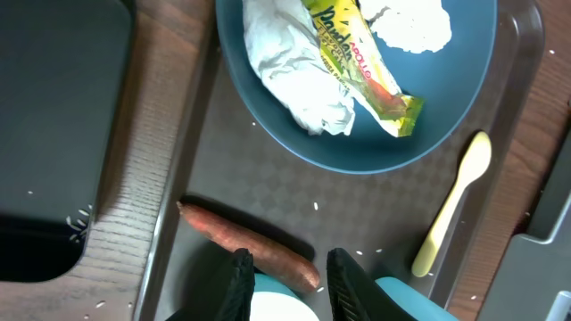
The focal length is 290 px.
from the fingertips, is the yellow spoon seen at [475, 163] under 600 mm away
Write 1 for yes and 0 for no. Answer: 1
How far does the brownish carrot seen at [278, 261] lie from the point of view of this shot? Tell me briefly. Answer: Looks like 227 mm.
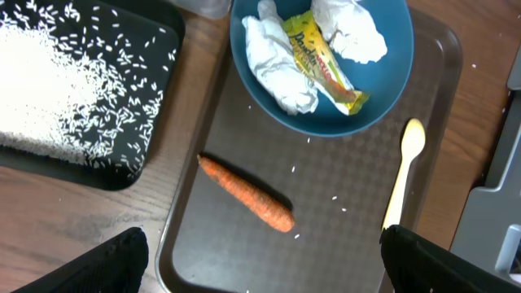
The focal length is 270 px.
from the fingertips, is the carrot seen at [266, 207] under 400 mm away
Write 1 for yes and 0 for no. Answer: 1
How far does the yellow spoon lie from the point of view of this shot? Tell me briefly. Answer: Looks like 342 mm.
